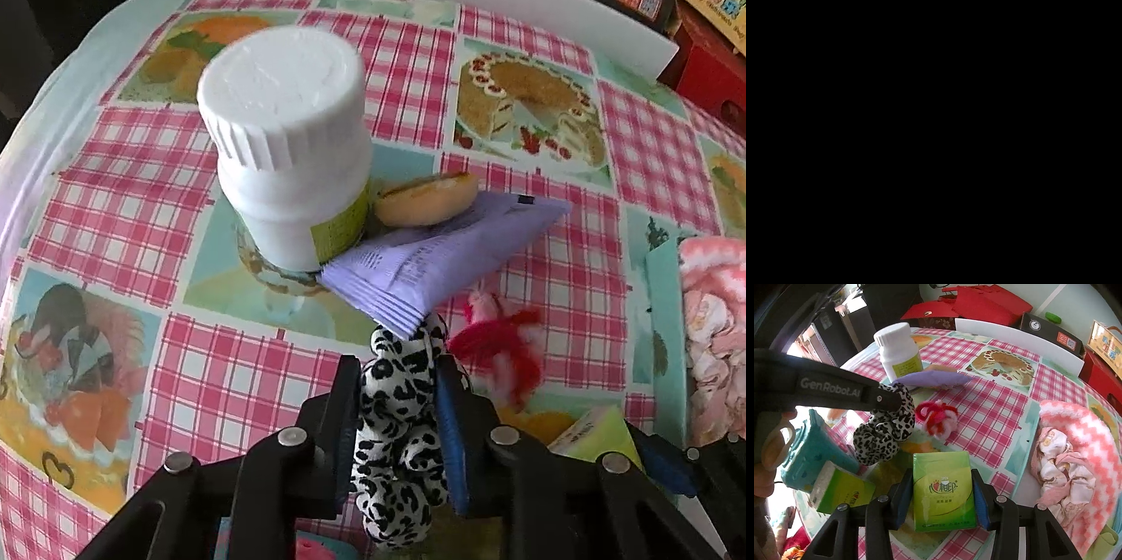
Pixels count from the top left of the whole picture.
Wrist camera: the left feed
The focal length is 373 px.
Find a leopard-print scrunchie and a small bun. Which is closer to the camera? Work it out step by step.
Leopard-print scrunchie: at (400, 436), depth: about 11.9 cm
Small bun: at (431, 199), depth: about 15.9 cm
Comparison: 11.9 < 15.9
Answer: leopard-print scrunchie
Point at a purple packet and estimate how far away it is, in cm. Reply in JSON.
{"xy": [443, 255], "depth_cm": 13.0}
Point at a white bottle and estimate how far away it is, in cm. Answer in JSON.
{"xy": [290, 146], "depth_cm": 9.2}
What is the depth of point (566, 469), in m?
0.069
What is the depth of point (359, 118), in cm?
10.5
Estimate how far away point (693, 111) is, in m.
0.269
